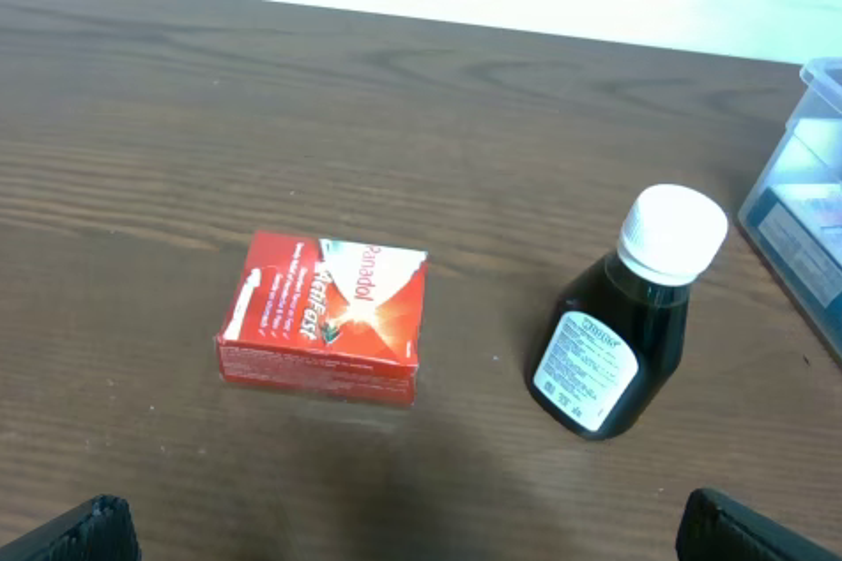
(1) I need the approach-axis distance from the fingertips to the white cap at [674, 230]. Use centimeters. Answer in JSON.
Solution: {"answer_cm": 10.6}
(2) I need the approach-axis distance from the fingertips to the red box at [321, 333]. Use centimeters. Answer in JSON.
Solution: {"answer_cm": 14.5}
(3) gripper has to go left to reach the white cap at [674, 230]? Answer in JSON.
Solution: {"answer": false}
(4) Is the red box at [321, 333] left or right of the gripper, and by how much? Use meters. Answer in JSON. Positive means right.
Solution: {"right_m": -0.030}
